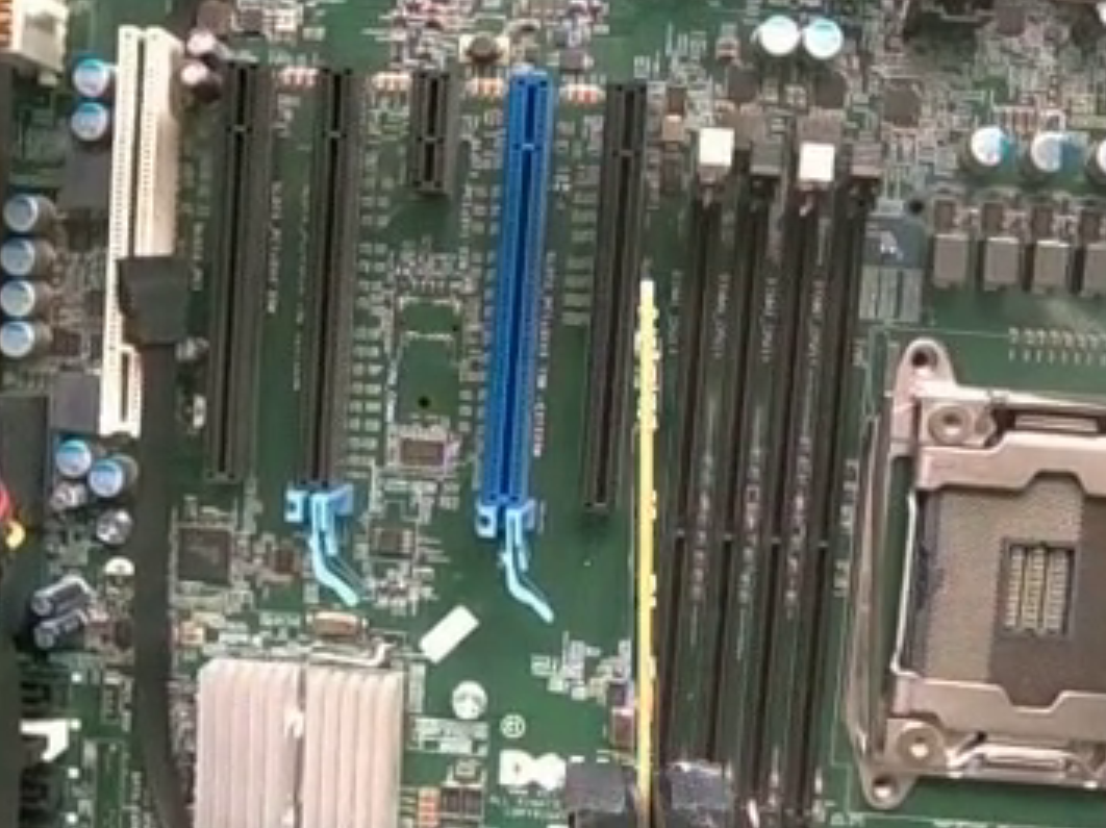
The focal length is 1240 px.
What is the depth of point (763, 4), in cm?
26.3
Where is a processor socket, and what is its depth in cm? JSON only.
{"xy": [1048, 623], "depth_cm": 26.6}
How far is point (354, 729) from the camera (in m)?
0.272
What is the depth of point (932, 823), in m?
0.273
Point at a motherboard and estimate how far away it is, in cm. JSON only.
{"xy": [991, 189], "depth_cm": 26.2}
